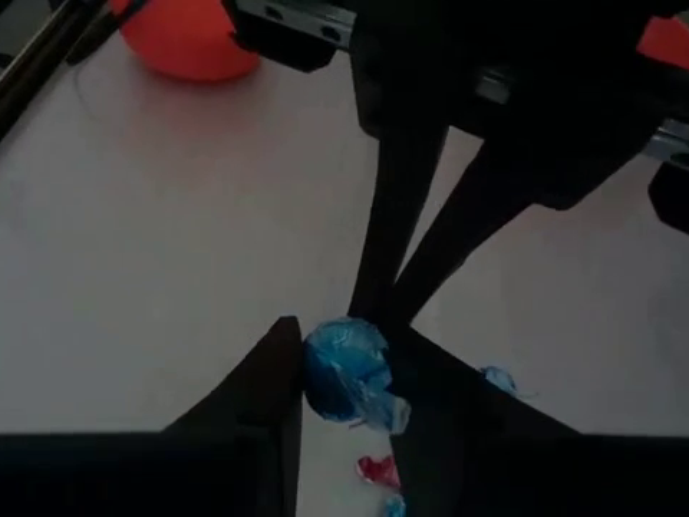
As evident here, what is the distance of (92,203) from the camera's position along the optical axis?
0.349m

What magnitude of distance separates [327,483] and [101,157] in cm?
31.0

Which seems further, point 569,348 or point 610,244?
point 610,244

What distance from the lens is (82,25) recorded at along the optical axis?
0.444 m

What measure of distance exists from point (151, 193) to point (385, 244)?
0.301 metres

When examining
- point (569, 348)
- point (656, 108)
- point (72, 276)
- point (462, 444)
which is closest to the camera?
point (462, 444)

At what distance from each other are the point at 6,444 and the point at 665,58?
54.0 cm

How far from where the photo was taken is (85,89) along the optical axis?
413 mm

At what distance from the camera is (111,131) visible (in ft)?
1.289

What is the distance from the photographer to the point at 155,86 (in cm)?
43.3

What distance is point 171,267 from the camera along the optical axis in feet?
1.097

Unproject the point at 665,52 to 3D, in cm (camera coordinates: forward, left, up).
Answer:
(43.7, -28.5, 18.4)

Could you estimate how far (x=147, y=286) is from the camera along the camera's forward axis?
1.058 feet

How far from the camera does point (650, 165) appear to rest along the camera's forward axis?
1.710ft

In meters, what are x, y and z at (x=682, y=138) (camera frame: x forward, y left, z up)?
(0.122, -0.084, 0.030)

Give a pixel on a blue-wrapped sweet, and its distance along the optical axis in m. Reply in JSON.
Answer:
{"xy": [343, 369], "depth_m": 0.088}

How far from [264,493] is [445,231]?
0.286 ft

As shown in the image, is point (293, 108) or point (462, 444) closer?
point (462, 444)
